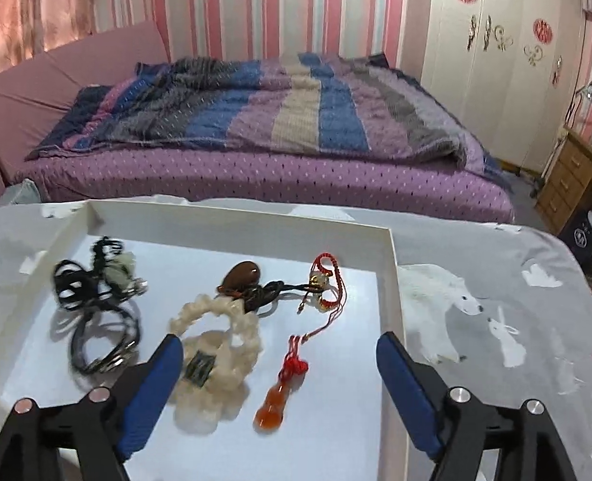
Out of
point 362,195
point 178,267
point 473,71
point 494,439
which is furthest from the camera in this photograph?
point 473,71

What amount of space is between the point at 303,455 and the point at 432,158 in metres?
0.994

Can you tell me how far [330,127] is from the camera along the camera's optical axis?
985mm

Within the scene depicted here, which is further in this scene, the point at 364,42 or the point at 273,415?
the point at 364,42

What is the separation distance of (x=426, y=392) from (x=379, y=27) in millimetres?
2835

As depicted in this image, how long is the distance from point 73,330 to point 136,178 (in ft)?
2.841

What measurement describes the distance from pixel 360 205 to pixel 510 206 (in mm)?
594

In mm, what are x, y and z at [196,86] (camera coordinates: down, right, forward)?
(-849, -527, 1377)

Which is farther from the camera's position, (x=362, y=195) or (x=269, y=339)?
(x=362, y=195)

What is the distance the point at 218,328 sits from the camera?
8.54 inches

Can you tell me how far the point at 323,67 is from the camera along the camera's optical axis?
1.763m

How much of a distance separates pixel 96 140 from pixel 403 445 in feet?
4.554

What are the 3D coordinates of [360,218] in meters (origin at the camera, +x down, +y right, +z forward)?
(-0.025, 0.071, 0.319)

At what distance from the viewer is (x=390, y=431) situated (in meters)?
0.159

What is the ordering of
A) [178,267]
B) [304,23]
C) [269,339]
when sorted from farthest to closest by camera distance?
[304,23] > [178,267] > [269,339]

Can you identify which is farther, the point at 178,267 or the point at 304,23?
the point at 304,23

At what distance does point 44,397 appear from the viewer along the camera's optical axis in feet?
0.483

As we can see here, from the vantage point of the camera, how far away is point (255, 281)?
0.243 m

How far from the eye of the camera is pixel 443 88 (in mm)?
1817

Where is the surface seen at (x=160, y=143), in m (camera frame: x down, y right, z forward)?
(-0.369, -0.496, 0.971)

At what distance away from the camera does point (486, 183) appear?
2.955ft

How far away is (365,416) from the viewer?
0.571 feet

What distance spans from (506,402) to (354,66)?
2244 millimetres
